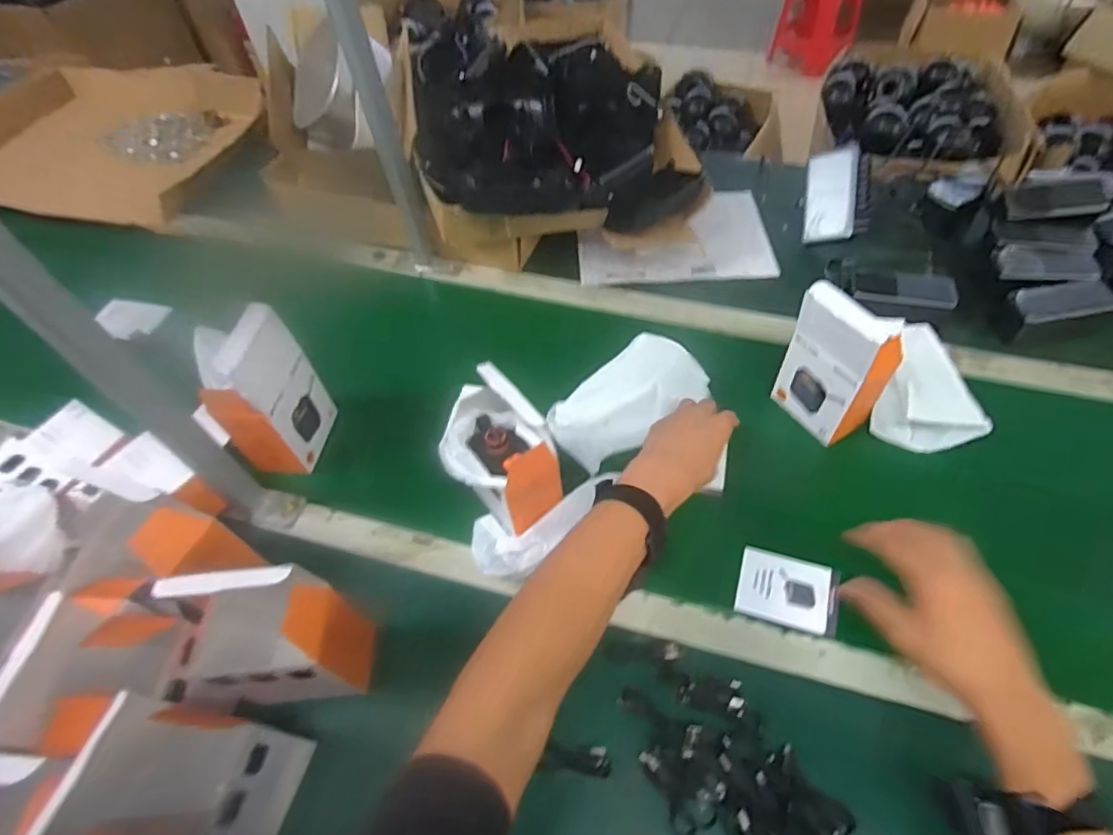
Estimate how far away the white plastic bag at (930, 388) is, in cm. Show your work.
Edges: (928, 324), (928, 453)
Actual size ≈ 14.8 cm
Size in the image = 453 - 324 = 129 px
Focal length ≈ 560 px
Depth = focal length * actual size / size in the image = 560 * 14.8 / 129 = 64.2 cm
